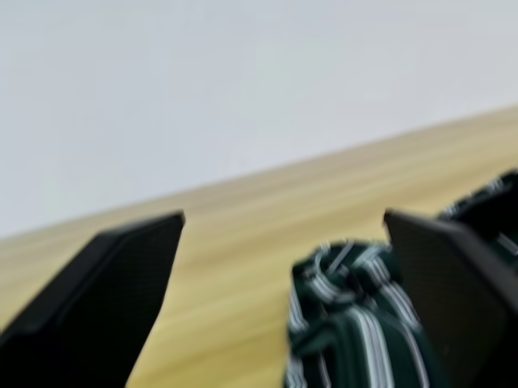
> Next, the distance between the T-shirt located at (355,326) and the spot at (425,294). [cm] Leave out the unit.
11.4
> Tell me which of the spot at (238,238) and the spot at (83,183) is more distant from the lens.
spot at (83,183)
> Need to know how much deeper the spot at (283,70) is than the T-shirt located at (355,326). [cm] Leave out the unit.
43.4
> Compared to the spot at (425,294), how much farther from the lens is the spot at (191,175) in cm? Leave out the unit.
54.8
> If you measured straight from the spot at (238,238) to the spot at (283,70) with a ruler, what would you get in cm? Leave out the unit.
42.3
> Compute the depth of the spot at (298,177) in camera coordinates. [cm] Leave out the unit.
57.7
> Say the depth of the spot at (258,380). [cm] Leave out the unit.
17.1
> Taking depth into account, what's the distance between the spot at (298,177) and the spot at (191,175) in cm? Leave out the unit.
25.5
